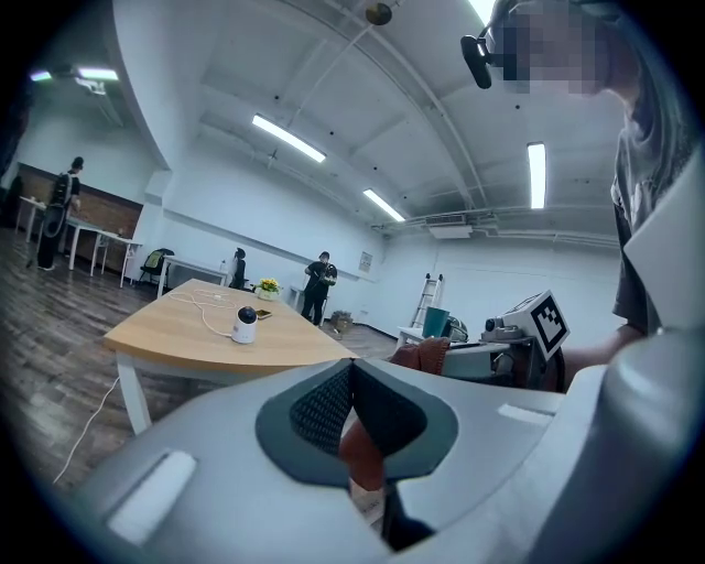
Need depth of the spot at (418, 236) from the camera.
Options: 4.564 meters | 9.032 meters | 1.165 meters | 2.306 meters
4.564 meters
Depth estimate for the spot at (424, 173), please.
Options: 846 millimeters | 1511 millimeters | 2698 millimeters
2698 millimeters
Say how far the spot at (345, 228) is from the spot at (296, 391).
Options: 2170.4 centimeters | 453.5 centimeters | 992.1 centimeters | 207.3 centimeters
453.5 centimeters
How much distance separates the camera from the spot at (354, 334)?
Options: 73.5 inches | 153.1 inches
153.1 inches
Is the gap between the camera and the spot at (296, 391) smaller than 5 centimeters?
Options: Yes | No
No
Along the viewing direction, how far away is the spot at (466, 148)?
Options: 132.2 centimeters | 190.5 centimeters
190.5 centimeters
